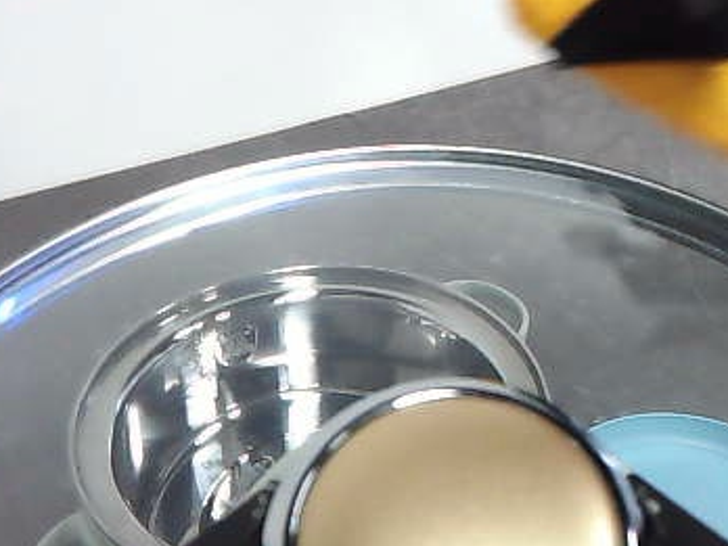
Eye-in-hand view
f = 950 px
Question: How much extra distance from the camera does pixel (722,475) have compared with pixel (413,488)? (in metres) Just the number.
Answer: 0.484

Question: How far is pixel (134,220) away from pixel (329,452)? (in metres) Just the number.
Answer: 0.124

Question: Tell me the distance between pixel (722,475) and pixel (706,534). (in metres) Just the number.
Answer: 0.530

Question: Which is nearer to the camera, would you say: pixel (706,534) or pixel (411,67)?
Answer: pixel (706,534)

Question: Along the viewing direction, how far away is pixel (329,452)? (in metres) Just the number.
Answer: 0.109

